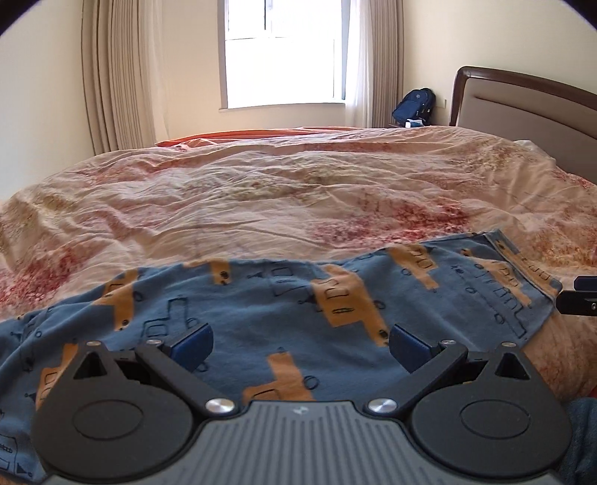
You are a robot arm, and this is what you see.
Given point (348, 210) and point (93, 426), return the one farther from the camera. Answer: Point (348, 210)
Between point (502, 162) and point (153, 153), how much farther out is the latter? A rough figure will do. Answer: 144mm
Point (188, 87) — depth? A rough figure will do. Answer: 2081mm
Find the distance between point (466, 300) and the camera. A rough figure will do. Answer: 209mm
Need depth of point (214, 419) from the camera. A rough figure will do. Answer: 53mm
